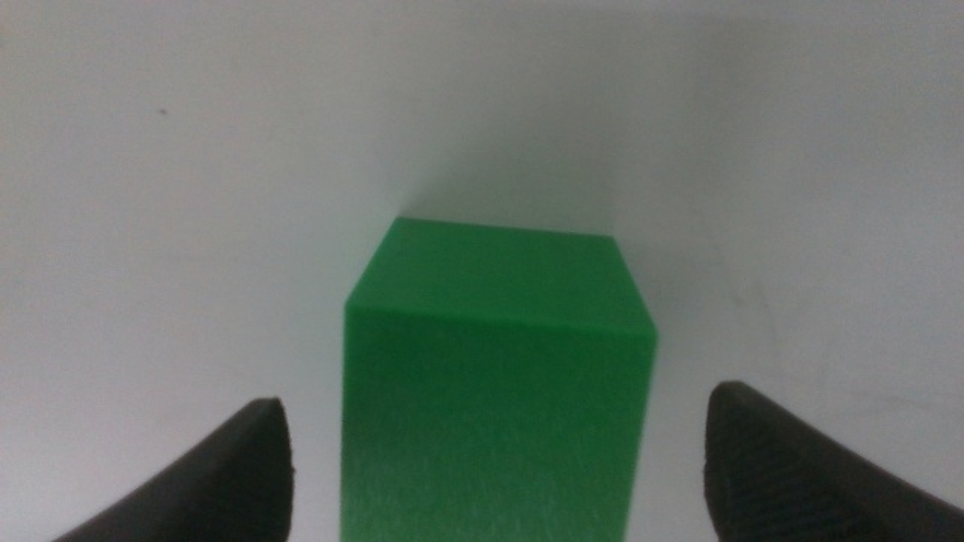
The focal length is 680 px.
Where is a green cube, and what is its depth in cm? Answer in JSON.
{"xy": [500, 331], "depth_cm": 10.7}
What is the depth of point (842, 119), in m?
0.14
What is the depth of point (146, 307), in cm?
16.4
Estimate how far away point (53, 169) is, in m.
0.15
